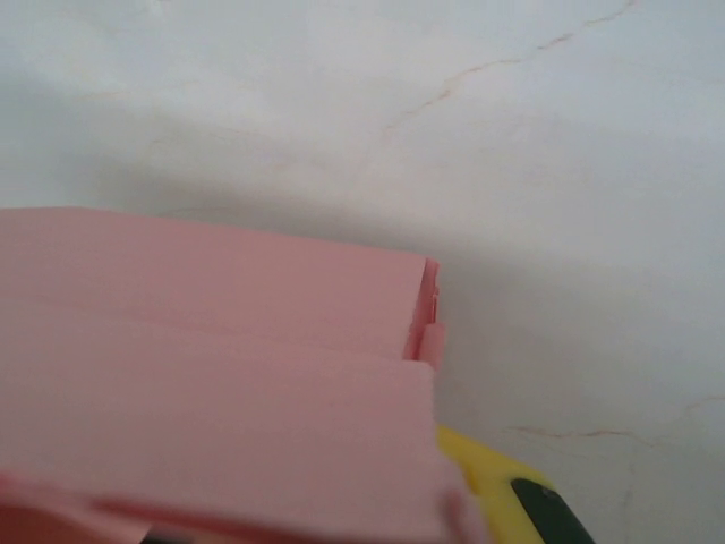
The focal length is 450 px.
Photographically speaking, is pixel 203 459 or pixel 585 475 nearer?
pixel 203 459

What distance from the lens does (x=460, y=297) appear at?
0.169 metres

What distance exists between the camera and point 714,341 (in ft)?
0.494

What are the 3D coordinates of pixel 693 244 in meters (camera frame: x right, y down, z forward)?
(0.125, -0.010, 0.165)

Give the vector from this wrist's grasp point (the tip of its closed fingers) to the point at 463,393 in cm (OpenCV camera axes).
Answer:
(3.5, 0.9, 6.1)

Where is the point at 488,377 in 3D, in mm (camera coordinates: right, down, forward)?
(45, 37, 156)

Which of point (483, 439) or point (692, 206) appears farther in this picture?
point (692, 206)

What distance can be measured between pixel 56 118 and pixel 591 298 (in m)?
0.277

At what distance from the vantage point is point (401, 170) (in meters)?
0.195

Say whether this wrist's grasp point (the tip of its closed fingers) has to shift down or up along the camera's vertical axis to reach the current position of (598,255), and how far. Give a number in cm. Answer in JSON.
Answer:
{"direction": "up", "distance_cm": 4.0}

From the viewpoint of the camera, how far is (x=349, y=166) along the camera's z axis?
200 millimetres

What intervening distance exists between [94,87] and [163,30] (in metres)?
0.052

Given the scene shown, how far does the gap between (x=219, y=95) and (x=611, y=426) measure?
22.6 cm

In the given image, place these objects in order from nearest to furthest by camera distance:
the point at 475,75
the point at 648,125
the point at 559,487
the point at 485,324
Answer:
the point at 559,487, the point at 485,324, the point at 648,125, the point at 475,75

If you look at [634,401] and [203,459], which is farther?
[634,401]

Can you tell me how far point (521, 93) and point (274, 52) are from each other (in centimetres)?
12.8

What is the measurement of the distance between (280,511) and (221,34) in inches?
10.19

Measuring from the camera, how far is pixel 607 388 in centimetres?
14.9

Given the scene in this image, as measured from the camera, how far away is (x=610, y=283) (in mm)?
163

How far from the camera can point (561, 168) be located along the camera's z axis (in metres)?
0.185

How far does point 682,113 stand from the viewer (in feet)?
0.614

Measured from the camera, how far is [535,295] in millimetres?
165

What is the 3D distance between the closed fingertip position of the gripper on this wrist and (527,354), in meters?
0.086

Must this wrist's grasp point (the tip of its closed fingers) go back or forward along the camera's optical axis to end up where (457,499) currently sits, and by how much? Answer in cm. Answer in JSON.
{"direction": "back", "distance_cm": 3.3}

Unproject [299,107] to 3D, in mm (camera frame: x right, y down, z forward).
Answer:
(-30, -81, 217)

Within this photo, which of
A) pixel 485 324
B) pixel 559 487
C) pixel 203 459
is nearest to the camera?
pixel 203 459

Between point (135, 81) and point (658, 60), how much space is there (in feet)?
0.858
